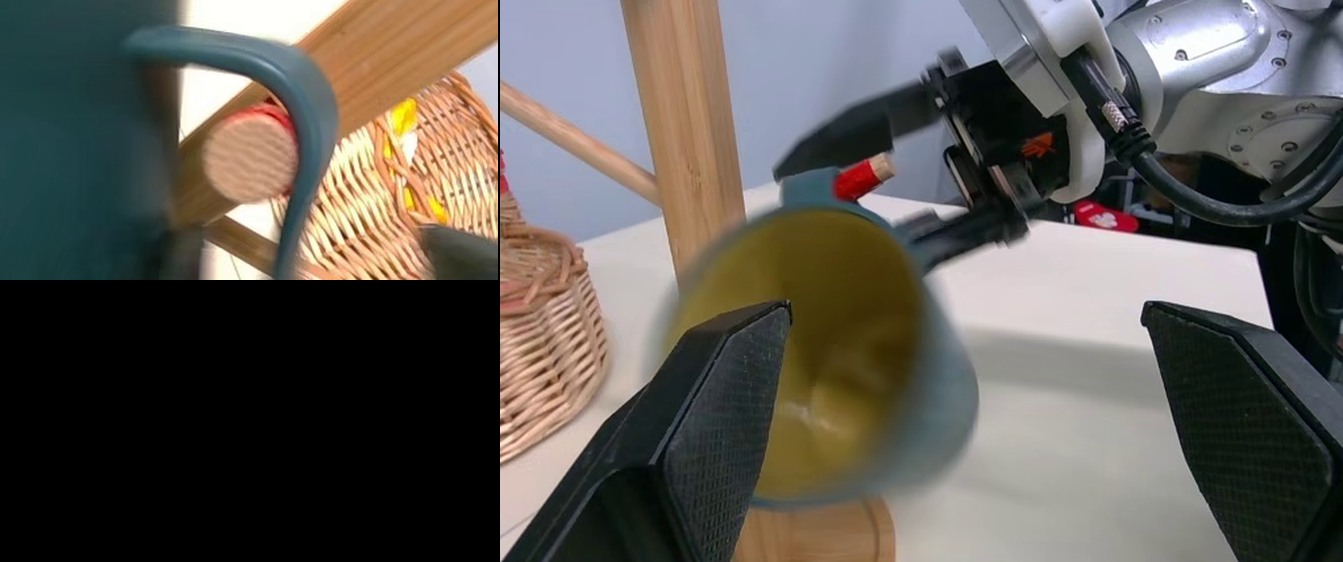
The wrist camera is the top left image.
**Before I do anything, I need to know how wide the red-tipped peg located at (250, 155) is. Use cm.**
Looks like 1.6 cm.

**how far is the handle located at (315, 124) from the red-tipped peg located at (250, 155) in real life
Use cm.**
About 1.2 cm.

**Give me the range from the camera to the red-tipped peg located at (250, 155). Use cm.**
It's about 8.6 cm away.

